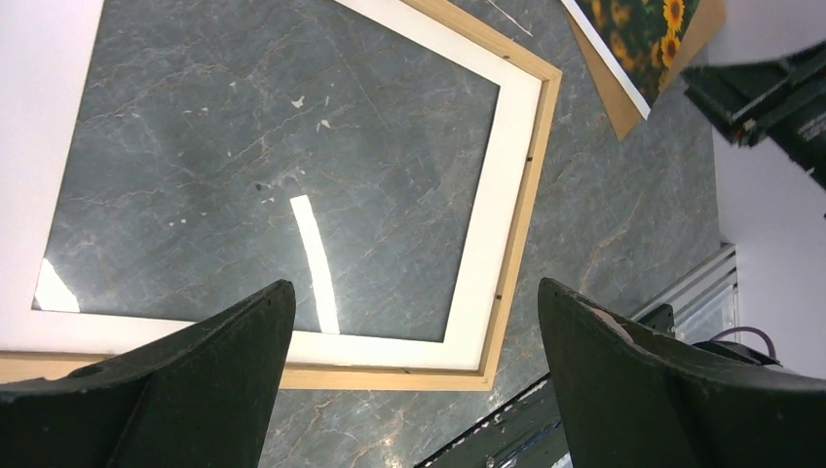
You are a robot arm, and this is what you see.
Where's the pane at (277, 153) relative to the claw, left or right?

From what I can see, left.

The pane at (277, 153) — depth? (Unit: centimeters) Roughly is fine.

31 cm, roughly.

